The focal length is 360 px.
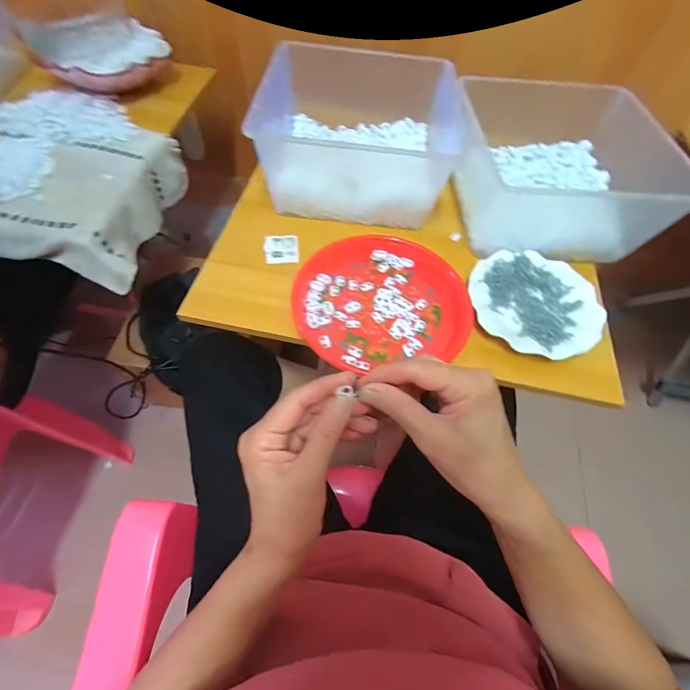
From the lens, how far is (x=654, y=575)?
0.95m

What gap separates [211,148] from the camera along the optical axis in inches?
40.87

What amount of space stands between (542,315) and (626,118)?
0.38 meters

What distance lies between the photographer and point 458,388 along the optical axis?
0.778 feet

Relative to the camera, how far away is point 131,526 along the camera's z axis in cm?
35.2

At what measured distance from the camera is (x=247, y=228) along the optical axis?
1.900ft

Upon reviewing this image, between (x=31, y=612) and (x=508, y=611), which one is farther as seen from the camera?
(x=31, y=612)

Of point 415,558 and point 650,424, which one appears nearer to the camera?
point 415,558

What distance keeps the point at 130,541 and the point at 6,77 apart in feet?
2.96

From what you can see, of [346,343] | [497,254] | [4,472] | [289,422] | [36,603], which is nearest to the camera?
[289,422]

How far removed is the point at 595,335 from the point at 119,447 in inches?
37.60

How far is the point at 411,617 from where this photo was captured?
0.981 ft

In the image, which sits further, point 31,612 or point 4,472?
point 4,472

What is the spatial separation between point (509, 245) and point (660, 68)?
24.83 inches

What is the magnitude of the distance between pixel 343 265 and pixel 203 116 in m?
0.74

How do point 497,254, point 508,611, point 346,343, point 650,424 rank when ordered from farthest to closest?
point 650,424
point 497,254
point 346,343
point 508,611

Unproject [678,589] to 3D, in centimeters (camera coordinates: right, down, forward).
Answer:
(83.9, 61.6, 91.4)

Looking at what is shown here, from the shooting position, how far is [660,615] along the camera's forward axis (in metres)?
0.93

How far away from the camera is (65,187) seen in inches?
23.06

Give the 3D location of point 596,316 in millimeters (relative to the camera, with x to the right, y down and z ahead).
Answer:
(349, -39, 504)

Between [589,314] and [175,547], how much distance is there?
0.59 meters

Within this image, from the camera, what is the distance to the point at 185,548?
408mm

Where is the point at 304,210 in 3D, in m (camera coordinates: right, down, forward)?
(-0.066, -0.216, 0.584)
